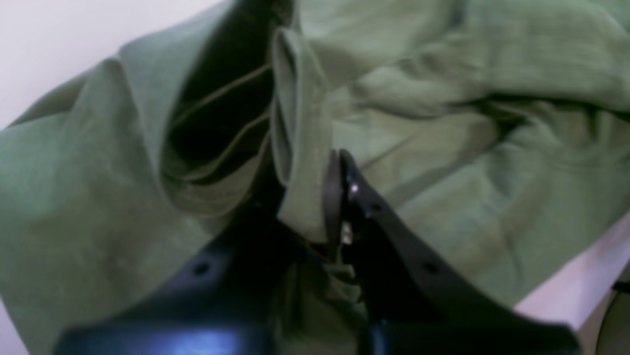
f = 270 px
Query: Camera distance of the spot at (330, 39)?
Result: approximately 14.2 centimeters
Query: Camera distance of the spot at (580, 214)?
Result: approximately 15.5 centimeters
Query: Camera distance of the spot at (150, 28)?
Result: approximately 13.4 centimeters
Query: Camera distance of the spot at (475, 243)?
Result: approximately 14.3 centimeters
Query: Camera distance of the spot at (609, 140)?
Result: approximately 16.1 centimeters
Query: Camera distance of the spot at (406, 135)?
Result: approximately 15.3 centimeters
